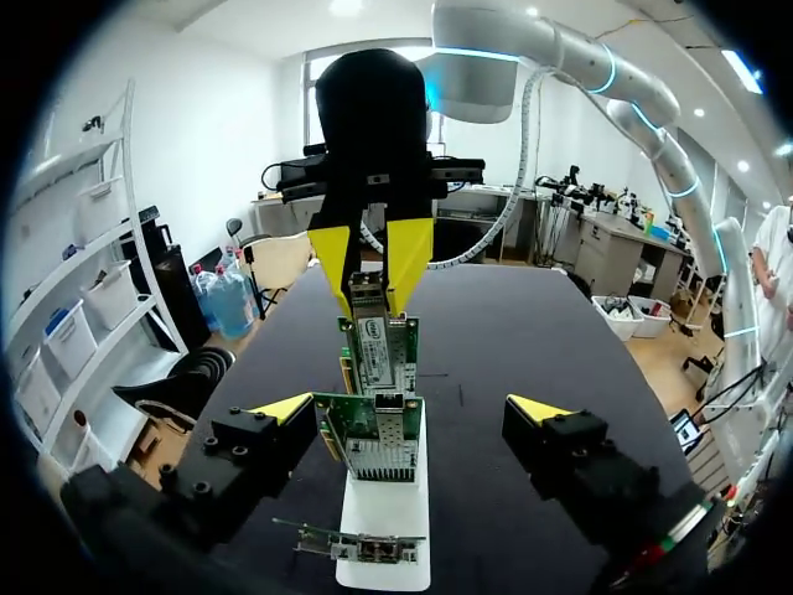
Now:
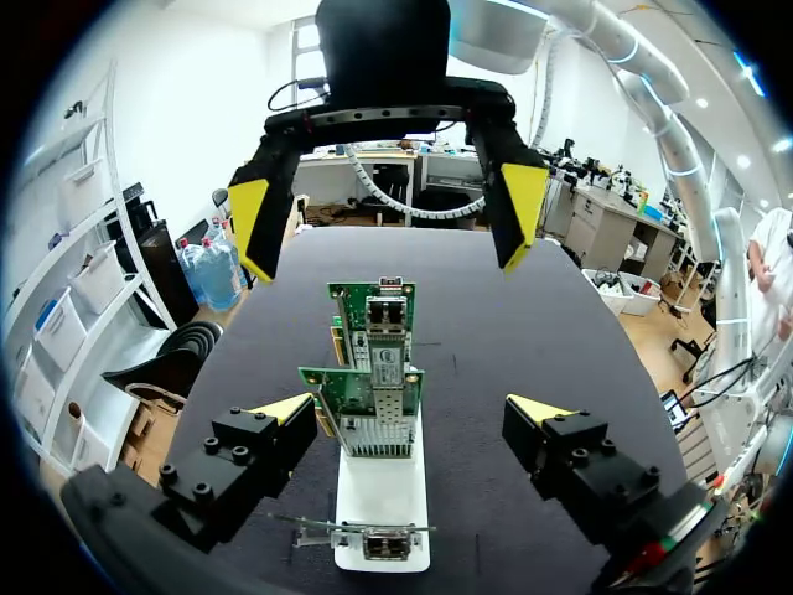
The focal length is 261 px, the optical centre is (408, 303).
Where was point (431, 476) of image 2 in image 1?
[435, 500]
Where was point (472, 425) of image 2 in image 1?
[476, 452]
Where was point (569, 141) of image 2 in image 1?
[574, 168]
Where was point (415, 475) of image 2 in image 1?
[418, 498]
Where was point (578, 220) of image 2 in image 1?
[586, 247]
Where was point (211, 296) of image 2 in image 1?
[223, 324]
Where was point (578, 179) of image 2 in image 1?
[584, 205]
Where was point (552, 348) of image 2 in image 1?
[557, 376]
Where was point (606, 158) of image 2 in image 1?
[611, 181]
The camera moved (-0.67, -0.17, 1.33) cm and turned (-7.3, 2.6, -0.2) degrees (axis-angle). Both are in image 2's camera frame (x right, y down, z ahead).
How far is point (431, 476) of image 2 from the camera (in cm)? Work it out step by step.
Match in image 1: (435, 500)
Lens distortion: too large to triangulate
Depth: about 20.7 cm
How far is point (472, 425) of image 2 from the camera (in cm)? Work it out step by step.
Match in image 1: (476, 452)
Lens distortion: too large to triangulate
Depth: about 25.0 cm
